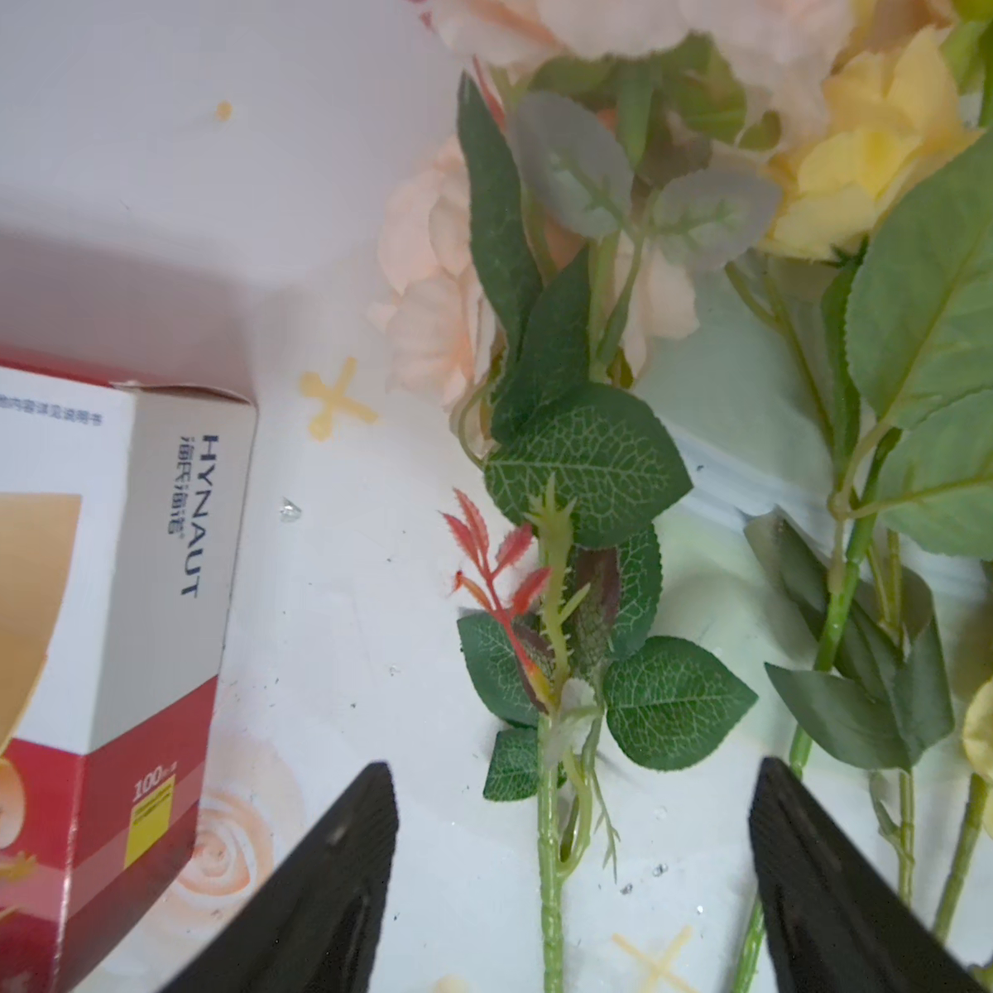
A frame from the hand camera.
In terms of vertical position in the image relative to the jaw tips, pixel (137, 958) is further down.
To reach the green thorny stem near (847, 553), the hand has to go right.
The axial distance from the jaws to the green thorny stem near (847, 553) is 0.059 metres.
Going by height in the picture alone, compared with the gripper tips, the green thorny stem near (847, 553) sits higher.
